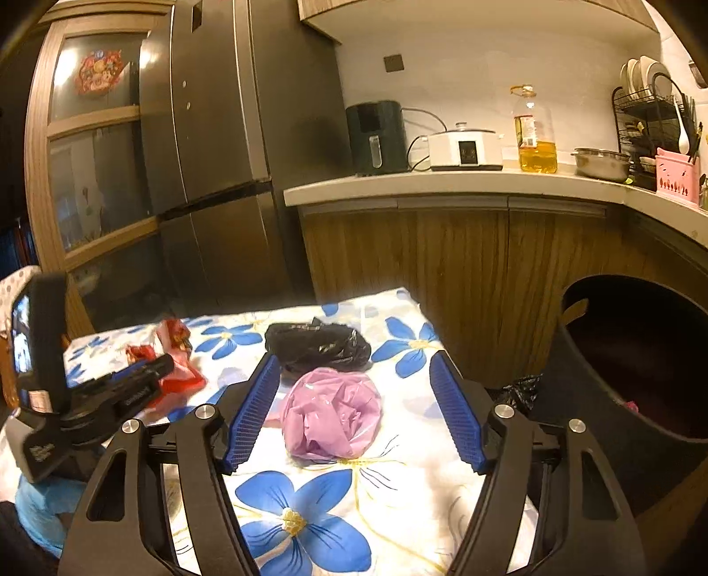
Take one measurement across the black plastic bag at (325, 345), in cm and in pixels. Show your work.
Real size ≈ 9.4 cm
Endpoints: (268, 351), (366, 341)
Size in the image = sqrt((366 - 268)^2 + (351 - 341)^2) = 99 px
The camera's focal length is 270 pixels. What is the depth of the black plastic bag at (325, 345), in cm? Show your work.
Depth = focal length * real size / size in the image = 270 * 9.4 / 99 = 25.6 cm
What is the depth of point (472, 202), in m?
0.609
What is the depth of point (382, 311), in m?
0.372
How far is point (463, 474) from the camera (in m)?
0.143
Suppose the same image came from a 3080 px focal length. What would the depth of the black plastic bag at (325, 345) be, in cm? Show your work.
Depth = focal length * real size / size in the image = 3080 * 9.4 / 99 = 292.4 cm
